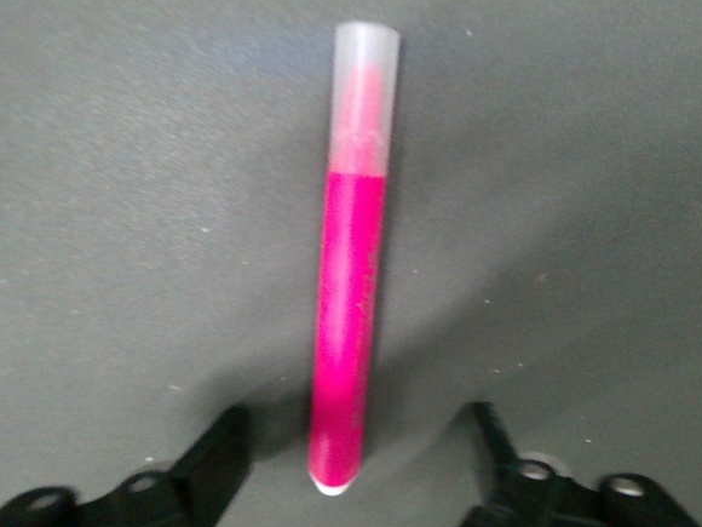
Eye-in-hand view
(1) Determine the lateral and vertical displacement of the end effector required to align it with the pink marker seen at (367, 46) in the gripper's frame. Measure in inches.
Solution: 0.2 in to the right and 4.7 in up.
